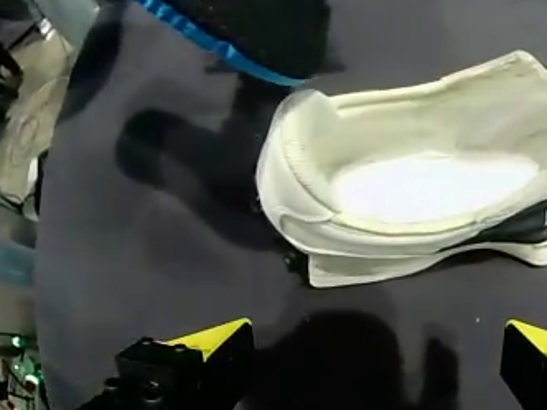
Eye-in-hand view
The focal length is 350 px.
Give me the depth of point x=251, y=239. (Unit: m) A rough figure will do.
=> Approx. 0.23 m
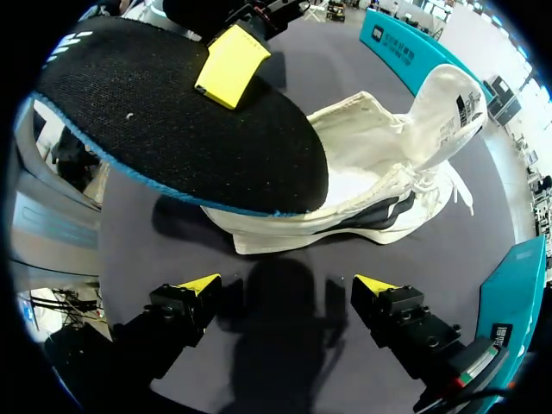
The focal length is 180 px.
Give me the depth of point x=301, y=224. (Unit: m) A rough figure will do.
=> Approx. 0.11 m
